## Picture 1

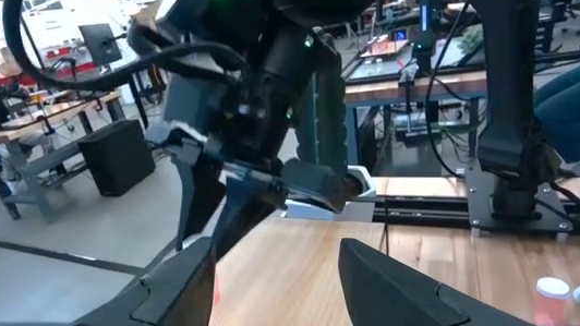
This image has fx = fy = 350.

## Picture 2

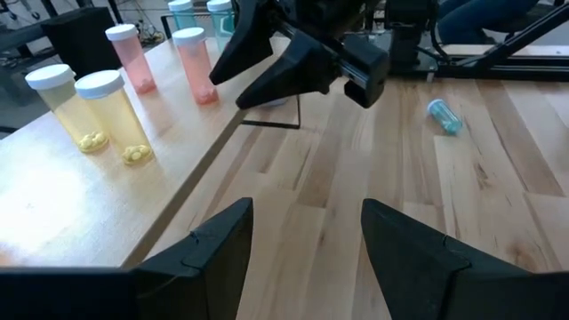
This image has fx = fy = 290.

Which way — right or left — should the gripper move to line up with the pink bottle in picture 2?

left

